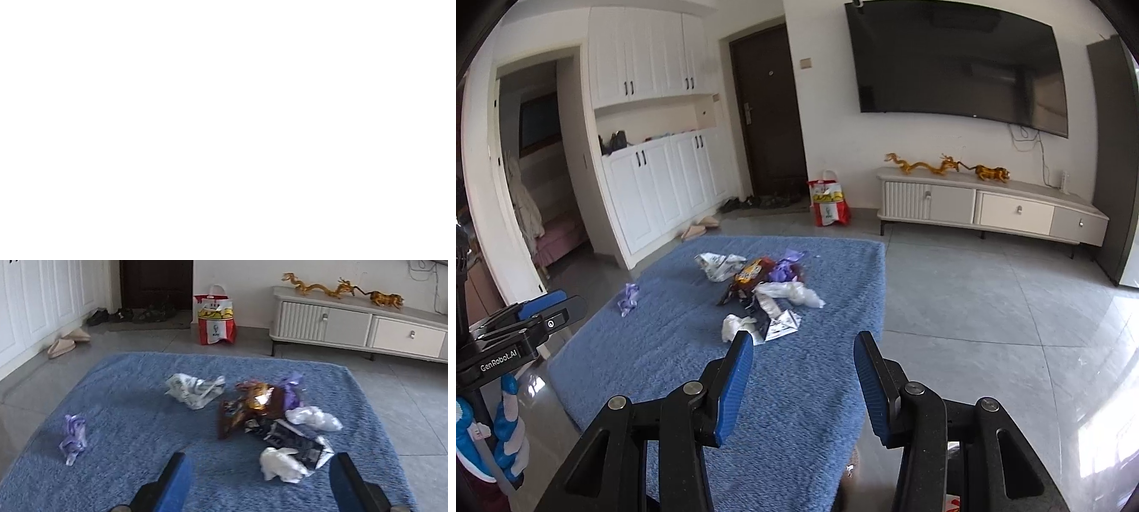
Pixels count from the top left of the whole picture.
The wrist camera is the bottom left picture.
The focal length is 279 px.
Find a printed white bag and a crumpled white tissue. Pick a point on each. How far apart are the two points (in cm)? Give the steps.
Printed white bag: at (195, 389), depth ≈ 46.0 cm
Crumpled white tissue: at (281, 464), depth ≈ 33.2 cm
Offset in the image plane ≈ 16.3 cm
Depth offset = 46.0 - 33.2 = 12.8 cm
Distance = √(offset in the image plane² + depth offset²) = √(16.3² + 12.8²) = 20.7 cm
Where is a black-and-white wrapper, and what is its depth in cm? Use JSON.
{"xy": [297, 441], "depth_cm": 37.6}
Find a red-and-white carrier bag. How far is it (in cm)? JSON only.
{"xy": [215, 321], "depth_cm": 177.0}
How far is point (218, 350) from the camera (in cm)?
180.7
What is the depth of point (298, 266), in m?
1.747
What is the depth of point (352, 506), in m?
0.086
